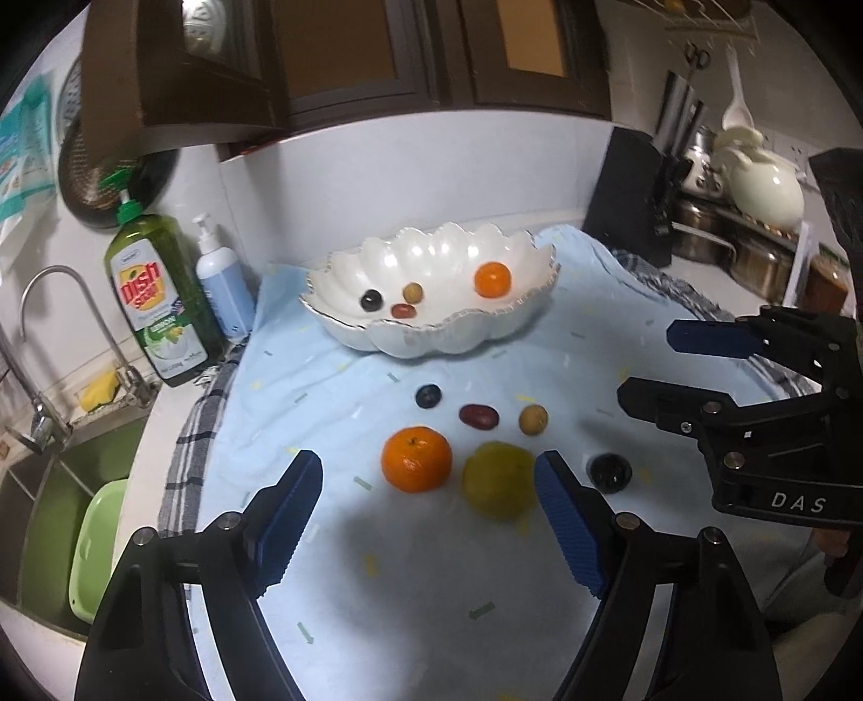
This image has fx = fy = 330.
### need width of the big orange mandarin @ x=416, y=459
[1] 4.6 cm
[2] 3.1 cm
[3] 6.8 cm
[1]

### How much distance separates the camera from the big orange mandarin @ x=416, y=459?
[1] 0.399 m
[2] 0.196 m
[2]

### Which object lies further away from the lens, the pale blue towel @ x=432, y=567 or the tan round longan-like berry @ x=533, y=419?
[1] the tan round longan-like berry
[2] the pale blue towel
[1]

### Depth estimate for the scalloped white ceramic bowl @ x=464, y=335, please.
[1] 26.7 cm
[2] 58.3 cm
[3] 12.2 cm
[1]

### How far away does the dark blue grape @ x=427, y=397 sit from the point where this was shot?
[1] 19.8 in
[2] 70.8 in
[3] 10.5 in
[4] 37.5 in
[3]

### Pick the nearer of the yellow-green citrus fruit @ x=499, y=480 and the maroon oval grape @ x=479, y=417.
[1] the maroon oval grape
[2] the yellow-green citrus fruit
[2]

